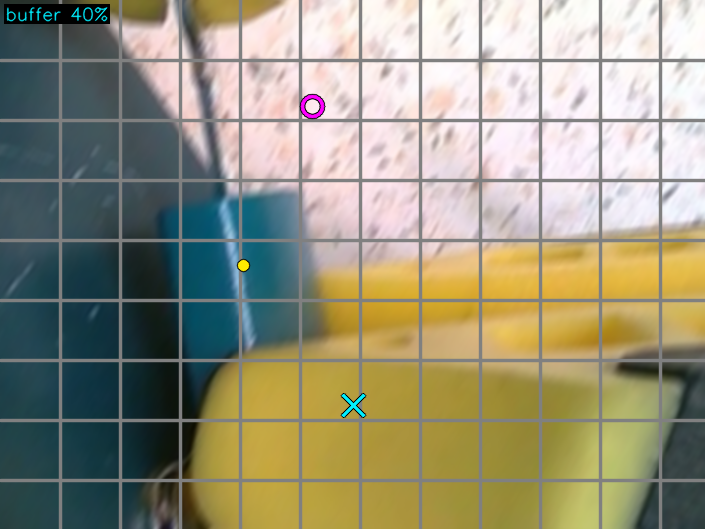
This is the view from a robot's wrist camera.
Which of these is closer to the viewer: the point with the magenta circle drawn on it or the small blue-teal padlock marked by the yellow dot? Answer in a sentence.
Of the point with the magenta circle drawn on it and the small blue-teal padlock marked by the yellow dot, the camera is closer to the small blue-teal padlock marked by the yellow dot.

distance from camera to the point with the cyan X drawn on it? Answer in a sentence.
From the lens, the point with the cyan X drawn on it is about 73 millimeters away.

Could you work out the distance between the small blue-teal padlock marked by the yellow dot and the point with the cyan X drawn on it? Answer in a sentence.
The segment joining the small blue-teal padlock marked by the yellow dot and the point with the cyan X drawn on it has a length of 19 millimeters.

